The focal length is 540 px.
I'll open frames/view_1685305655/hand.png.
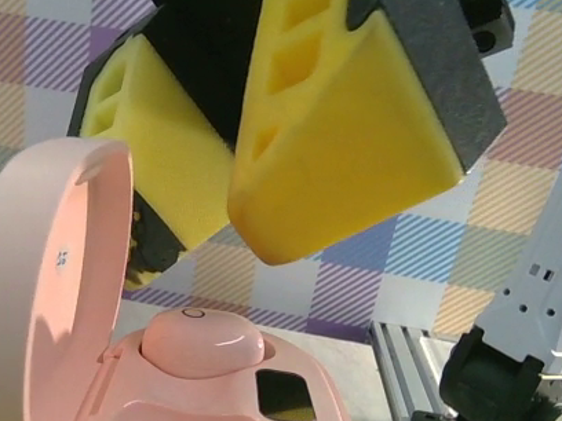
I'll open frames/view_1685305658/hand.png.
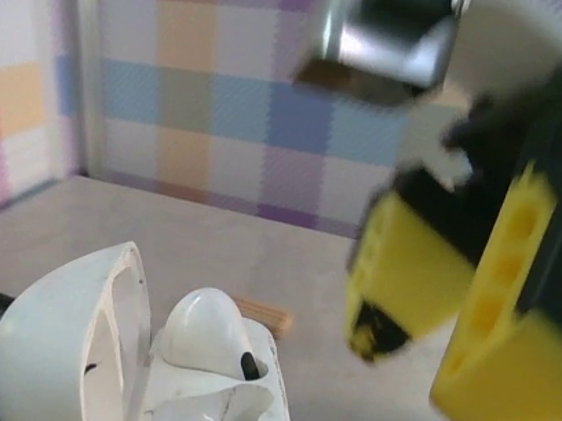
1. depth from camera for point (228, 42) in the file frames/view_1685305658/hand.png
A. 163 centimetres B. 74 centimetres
B
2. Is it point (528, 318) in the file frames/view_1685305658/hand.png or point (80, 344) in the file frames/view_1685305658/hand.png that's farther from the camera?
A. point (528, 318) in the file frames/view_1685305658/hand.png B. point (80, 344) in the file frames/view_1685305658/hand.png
A
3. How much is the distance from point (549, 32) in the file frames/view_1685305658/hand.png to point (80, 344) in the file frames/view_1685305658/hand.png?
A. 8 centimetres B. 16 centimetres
B
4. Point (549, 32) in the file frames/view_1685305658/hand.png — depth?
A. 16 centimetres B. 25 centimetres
A
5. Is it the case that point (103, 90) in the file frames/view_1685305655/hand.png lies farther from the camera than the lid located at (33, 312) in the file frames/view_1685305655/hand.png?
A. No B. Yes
B
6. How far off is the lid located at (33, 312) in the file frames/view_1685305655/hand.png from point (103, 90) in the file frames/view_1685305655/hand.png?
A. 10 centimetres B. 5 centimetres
A
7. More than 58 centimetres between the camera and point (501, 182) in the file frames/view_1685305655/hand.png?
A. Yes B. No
A
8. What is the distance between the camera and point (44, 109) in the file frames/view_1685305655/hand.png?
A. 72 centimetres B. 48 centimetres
A
